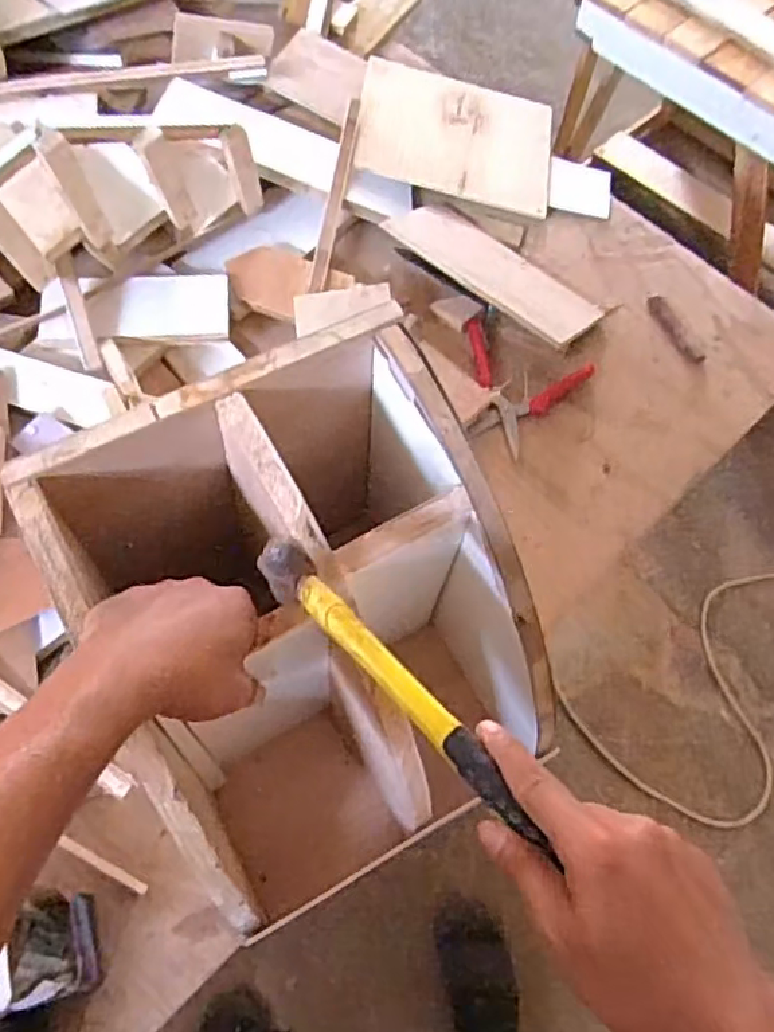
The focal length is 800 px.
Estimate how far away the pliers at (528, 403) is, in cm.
92.5
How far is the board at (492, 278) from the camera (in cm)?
97.8
